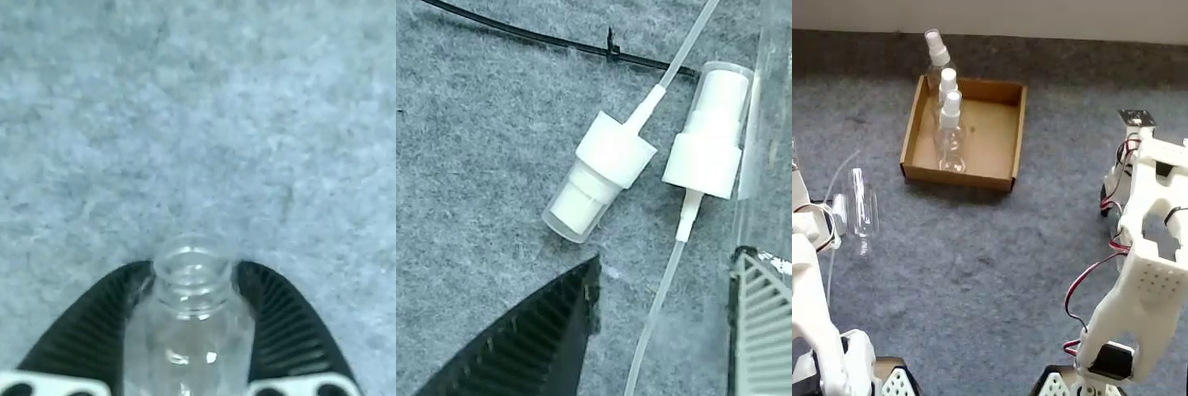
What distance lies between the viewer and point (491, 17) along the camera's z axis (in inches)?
6.94

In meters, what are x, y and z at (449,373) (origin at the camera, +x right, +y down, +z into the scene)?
(-0.027, 0.032, 0.090)

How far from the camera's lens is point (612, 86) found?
0.560ft

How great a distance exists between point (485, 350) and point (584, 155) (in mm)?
75

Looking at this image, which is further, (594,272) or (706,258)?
(706,258)

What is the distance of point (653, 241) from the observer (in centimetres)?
17.0

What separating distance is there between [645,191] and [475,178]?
0.063m

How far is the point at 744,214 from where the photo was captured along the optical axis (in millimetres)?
165

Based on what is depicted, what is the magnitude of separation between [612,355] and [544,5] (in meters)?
0.128

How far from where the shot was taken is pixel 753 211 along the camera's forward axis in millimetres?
165

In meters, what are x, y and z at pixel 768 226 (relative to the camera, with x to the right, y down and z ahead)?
(0.060, 0.010, 0.164)

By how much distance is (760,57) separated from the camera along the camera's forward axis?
16.3 centimetres

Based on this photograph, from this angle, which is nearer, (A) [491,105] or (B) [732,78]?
(B) [732,78]

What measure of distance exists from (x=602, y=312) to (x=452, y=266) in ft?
0.192

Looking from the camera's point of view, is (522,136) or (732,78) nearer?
(732,78)

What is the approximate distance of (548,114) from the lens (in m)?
0.174

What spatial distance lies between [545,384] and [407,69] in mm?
136

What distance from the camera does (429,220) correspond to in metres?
0.182

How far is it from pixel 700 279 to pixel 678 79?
7.1 cm

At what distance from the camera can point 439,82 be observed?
0.591ft

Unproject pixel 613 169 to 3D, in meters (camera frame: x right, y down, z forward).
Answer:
(0.006, -0.009, 0.153)
